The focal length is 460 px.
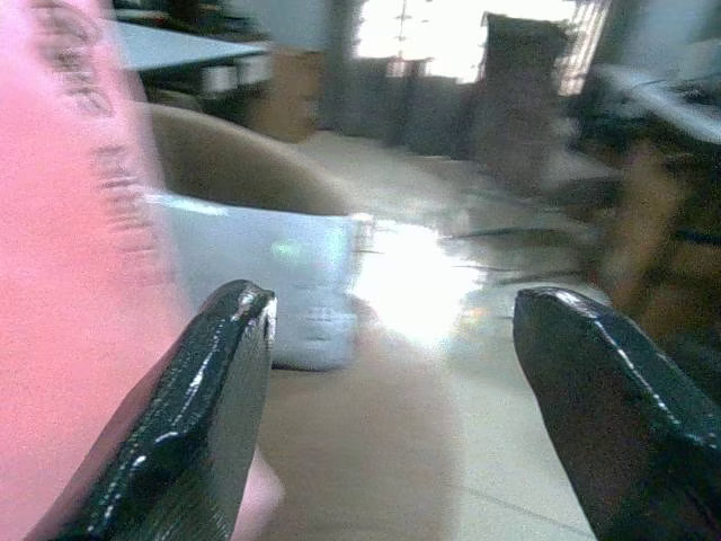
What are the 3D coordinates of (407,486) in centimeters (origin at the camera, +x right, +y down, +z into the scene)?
(5.3, 25.0, 52.0)

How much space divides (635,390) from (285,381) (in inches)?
23.35

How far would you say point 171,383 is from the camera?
2.49 inches

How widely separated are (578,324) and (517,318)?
2.9 cm

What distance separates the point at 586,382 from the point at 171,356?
6.7 cm

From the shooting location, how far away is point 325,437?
551mm

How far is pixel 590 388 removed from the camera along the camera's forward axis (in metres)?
0.075

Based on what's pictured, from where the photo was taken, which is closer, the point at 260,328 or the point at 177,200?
the point at 260,328

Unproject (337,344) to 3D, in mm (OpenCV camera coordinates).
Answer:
(-32, 107, 627)

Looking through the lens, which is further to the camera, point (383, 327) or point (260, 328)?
point (383, 327)

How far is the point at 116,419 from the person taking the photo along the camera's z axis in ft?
0.203

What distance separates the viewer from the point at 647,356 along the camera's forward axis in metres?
0.069

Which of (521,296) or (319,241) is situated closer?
(521,296)

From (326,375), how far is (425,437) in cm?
15.5

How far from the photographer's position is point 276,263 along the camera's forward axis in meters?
0.607

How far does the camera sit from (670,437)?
2.34 inches

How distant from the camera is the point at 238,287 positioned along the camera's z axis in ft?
0.302
